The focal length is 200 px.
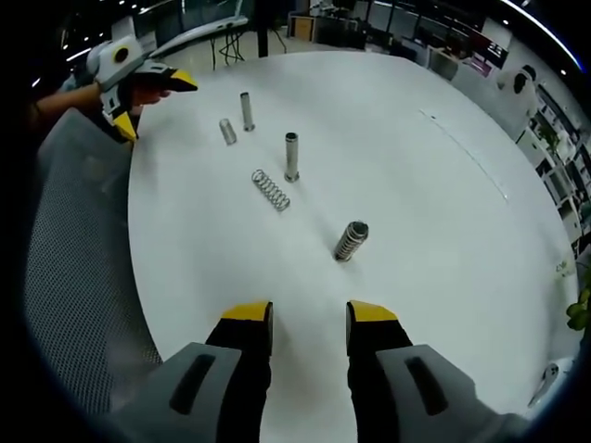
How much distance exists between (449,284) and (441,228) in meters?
0.069

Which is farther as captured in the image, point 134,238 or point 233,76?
point 233,76

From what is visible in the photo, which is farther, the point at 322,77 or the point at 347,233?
the point at 322,77

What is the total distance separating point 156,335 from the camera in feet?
0.425

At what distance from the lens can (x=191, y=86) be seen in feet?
0.594

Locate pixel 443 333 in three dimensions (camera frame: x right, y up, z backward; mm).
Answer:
(145, -113, -130)

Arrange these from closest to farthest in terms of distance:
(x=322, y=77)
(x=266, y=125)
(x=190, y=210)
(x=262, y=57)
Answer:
(x=190, y=210)
(x=266, y=125)
(x=322, y=77)
(x=262, y=57)

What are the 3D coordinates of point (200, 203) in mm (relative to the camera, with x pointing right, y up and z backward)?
(-104, 20, -199)

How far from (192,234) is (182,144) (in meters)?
0.164

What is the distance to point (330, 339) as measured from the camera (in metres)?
0.138

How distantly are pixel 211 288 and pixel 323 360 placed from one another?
11.3cm

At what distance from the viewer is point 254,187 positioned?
0.208m

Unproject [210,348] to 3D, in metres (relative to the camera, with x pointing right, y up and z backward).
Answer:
(-0.034, -0.051, -0.061)

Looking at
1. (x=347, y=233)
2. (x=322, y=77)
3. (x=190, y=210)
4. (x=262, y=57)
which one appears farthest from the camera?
(x=262, y=57)

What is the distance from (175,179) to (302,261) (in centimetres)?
19.0

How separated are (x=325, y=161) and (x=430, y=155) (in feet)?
0.605

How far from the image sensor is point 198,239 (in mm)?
178

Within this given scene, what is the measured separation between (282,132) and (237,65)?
0.422 m

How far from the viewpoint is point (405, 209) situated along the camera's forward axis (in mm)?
198

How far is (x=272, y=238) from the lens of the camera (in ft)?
0.593

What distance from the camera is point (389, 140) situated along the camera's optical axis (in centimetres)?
25.8

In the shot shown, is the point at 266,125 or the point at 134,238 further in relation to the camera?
the point at 266,125

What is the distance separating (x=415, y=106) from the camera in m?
0.338
